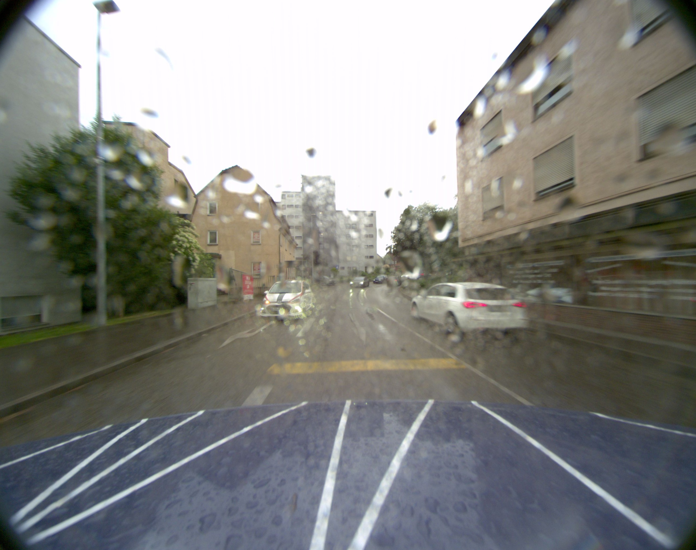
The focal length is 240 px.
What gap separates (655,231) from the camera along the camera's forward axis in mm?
4939

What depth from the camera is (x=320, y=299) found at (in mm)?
18600

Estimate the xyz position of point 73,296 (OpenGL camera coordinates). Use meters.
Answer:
(-11.74, -0.81, -10.40)

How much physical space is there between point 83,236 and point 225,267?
1461 centimetres

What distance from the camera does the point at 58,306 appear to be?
9.85m

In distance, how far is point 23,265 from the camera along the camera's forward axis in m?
8.73

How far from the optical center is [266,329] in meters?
8.21

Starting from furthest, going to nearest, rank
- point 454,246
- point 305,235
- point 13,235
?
point 305,235, point 454,246, point 13,235

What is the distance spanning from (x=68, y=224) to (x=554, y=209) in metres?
15.6

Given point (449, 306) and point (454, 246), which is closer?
point (449, 306)

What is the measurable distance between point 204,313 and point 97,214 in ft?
16.8

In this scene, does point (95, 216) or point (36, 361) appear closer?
point (36, 361)

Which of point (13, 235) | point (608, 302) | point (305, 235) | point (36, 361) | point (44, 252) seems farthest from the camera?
point (305, 235)

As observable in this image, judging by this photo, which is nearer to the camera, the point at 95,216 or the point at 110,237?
the point at 95,216

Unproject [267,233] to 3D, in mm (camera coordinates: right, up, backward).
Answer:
(-7724, 4177, -23062)

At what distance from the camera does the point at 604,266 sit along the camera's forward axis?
7.03m

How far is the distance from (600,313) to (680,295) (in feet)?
5.11

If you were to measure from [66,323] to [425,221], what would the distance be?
3348 centimetres

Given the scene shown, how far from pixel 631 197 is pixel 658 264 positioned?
187cm

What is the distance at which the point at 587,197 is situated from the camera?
262 inches

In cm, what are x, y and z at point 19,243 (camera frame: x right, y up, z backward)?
(-1163, 118, -861)

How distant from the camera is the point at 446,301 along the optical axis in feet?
22.8

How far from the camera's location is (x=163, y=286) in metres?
11.8
